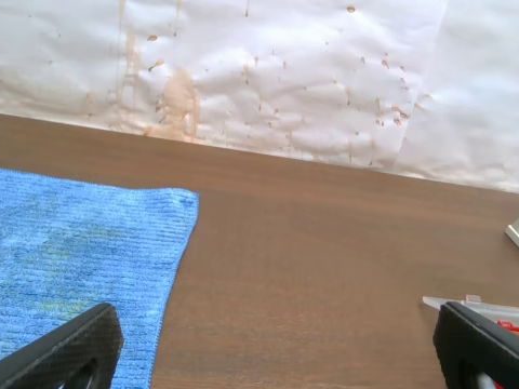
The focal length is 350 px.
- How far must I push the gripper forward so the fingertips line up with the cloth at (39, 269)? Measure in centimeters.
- 16.4 cm
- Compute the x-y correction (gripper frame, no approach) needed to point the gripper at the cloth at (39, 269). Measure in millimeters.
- 216 mm left / 123 mm down
